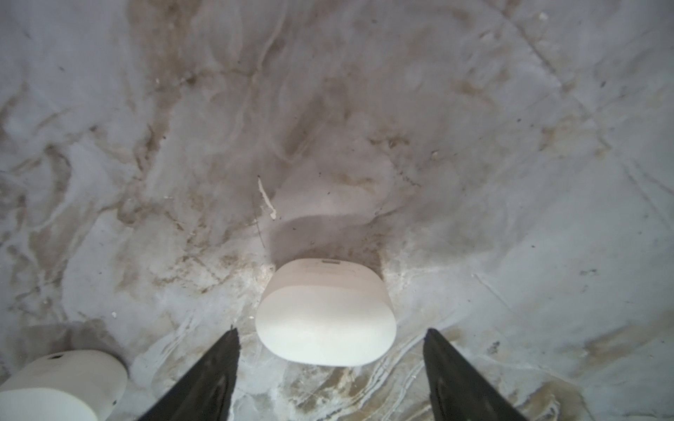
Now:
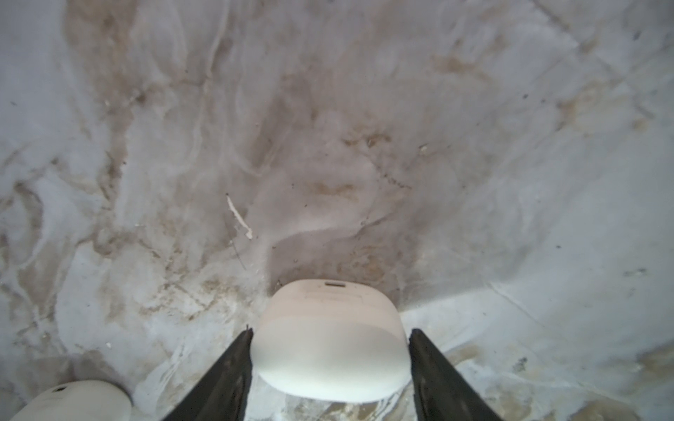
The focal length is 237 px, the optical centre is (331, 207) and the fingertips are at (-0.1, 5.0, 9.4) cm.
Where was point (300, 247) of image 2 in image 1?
[318, 230]
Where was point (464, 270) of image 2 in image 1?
[457, 261]
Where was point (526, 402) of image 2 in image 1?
[495, 382]
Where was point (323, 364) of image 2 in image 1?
[321, 331]
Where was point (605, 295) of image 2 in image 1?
[564, 290]
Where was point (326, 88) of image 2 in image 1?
[361, 93]
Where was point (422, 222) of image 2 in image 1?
[426, 216]
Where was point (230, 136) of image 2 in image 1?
[269, 124]
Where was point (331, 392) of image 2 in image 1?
[327, 357]
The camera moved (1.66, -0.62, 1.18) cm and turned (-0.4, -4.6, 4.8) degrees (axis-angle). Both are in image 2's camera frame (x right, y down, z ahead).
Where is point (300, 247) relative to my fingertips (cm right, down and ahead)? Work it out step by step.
Same point in image 1: (318, 230)
Lens distortion: small
Without the rotation = (318, 230) rotated by (0.4, 4.6, -4.8) degrees = (339, 229)
Parallax in x = 339 - 300 = 39 px
Pixels from centre = 339 - 331 = 8 px
Depth = (focal length * move right - pixels from centre * move ahead) / parallax = (237 * 1.66 - 8 * 1.18) / 39 = (393.42 - 9.44) / 39 = 383.98 / 39 = 9.8 cm
Right of the camera = (x - centre x) * depth / focal length = (300 - 331) * 9.8 / 237 = -1.3 cm
Down from the camera = (y - centre y) * depth / focal length = (247 - 207) * 9.8 / 237 = 1.7 cm
From the fingertips = (right, down, depth) - fingertips = (-1.3, 1.7, 9.8) - (-0.1, 5.0, 9.4) = (-1.2, -3.3, 0.4) cm
Between the fingers? no
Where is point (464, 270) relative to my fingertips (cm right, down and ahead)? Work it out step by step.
Same point in image 1: (457, 261)
Lens distortion: small
Without the rotation = (457, 261) rotated by (0.4, 4.6, -4.8) degrees = (487, 250)
Parallax in x = 487 - 464 = 23 px
Pixels from centre = 487 - 331 = 156 px
Depth = (focal length * move right - pixels from centre * move ahead) / parallax = (237 * 1.66 - 156 * 1.18) / 23 = (393.42 - 184.08) / 23 = 209.34 / 23 = 9.1 cm
Right of the camera ≈ 5.2 cm
Down from the camera ≈ 2.3 cm
From the fingertips = (right, down, depth) - fingertips = (5.2, 2.3, 9.1) - (-0.1, 5.0, 9.4) = (5.3, -2.7, -0.3) cm
Between the fingers? no
